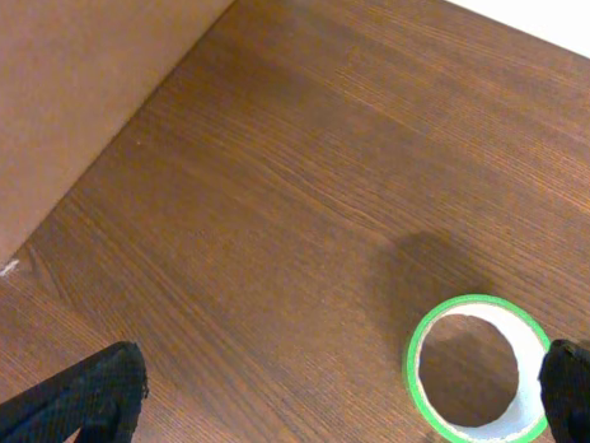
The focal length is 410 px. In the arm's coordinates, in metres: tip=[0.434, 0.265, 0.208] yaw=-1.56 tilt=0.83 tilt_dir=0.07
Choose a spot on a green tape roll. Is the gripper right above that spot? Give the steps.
Green tape roll: pixel (520, 424)
Where the gripper would land: (365, 370)
Gap right in the picture ≈ 0.095 m
Gap up in the picture ≈ -0.030 m
Picture right, in the arm's axes = (cos(yaw), sin(yaw)) = (cos(-1.56), sin(-1.56)) = (0.011, -1.000)
Picture up, in the arm's axes = (-sin(yaw), cos(yaw)) = (1.000, 0.011)
Move = gap right · picture right + gap up · picture up = 0.095 · (0.011, -1.000) + (-0.030) · (1.000, 0.011) = (-0.029, -0.095) m
Target = tip + move = (0.434, 0.265) + (-0.029, -0.095) = (0.405, 0.170) m
Length of the move = √((-0.029)² + (-0.095)²) = 0.099 m
Lined up (within 0.02 m)? 0.099 ≥ 0.02, so no
